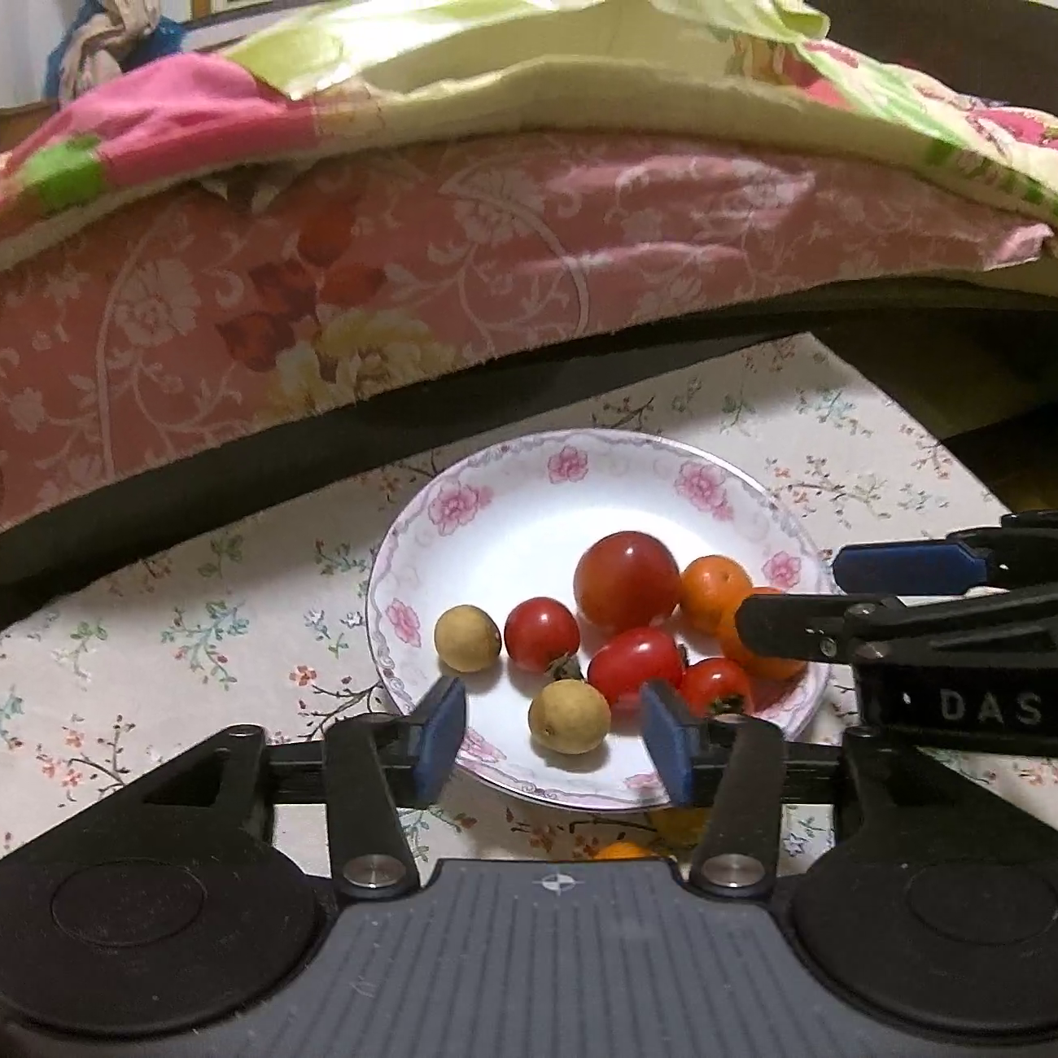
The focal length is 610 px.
Say how far the tan round fruit at (570,714) is from the orange at (714,582). Answer in a sentence.

The direct distance between the tan round fruit at (570,714) and the orange at (714,582) works out to 82 mm.

Can I get the width of the tan round fruit at (570,714)? Answer in a sentence.

A grasp on the tan round fruit at (570,714) requires a jaw opening of about 27 mm.

Compare the white floral plate at (498,531) with the tan round fruit at (570,714): which one is closer to the camera? Answer in a sentence.

Of the two, the white floral plate at (498,531) and the tan round fruit at (570,714), the one nearest the camera is the tan round fruit.

